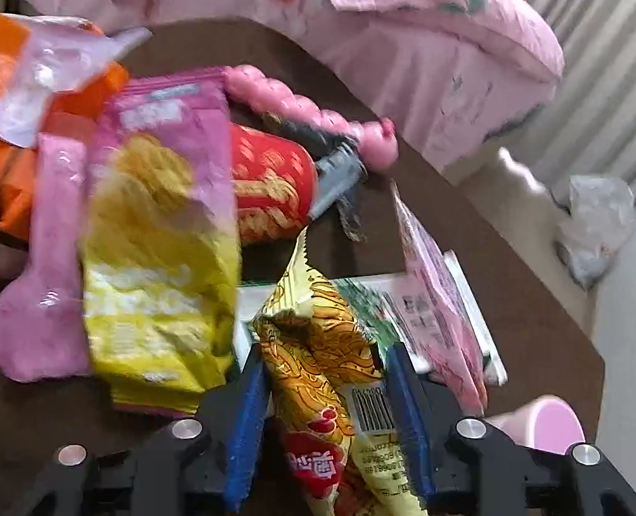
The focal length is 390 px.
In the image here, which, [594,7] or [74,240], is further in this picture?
[594,7]

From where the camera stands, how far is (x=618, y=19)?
3.917 ft

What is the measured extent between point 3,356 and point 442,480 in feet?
0.46

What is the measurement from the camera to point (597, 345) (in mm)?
1003

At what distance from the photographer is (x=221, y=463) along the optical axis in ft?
0.23

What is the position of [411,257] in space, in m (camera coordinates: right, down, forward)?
(0.044, 0.000, 0.183)

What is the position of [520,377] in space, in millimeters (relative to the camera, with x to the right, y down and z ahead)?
(141, 84, 240)

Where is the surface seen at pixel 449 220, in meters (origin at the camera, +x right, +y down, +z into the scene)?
(0.106, -0.030, 0.304)

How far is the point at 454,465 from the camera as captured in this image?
2.69 inches

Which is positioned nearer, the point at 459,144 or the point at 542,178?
the point at 459,144

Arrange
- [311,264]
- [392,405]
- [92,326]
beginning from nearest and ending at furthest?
[392,405]
[92,326]
[311,264]

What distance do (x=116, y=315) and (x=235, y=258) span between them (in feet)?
0.16

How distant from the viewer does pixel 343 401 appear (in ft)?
0.37

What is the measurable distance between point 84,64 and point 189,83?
6.6cm

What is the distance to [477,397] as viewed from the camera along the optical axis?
14.4 centimetres

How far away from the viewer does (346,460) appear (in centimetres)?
11.0

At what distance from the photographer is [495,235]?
32.6cm

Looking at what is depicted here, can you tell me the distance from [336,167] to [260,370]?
166mm

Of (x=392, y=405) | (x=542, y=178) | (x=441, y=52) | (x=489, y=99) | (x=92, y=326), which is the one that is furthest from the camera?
(x=542, y=178)

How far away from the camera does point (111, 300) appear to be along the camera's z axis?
0.12 meters

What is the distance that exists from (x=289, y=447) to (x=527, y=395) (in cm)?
20.0

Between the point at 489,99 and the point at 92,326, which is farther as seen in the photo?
the point at 489,99

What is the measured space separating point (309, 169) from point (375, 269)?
82 mm
